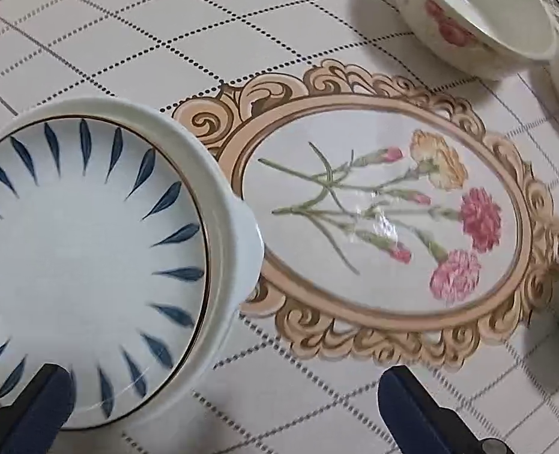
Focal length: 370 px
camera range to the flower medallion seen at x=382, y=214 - 24.3 centimetres
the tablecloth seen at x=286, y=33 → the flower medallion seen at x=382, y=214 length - 15.3 centimetres
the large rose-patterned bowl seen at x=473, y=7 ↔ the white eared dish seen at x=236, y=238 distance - 35.1 centimetres
